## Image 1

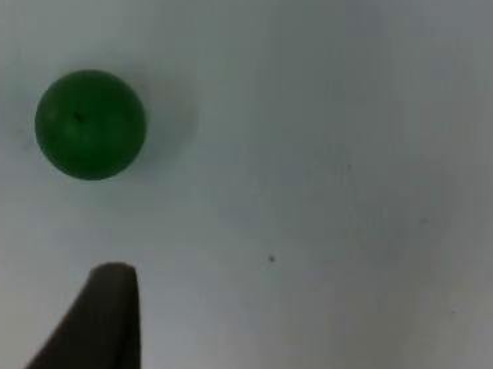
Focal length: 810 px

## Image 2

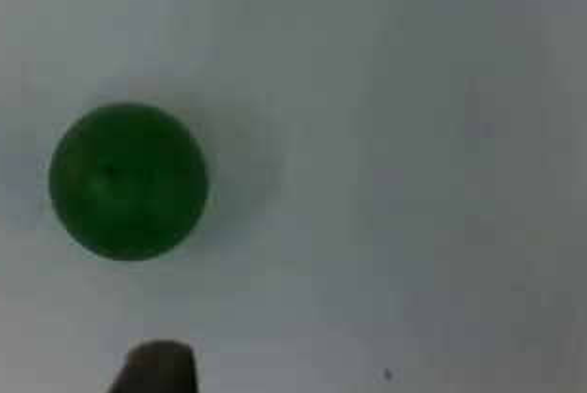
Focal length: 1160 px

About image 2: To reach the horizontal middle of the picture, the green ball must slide right.
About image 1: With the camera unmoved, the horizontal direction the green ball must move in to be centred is right.
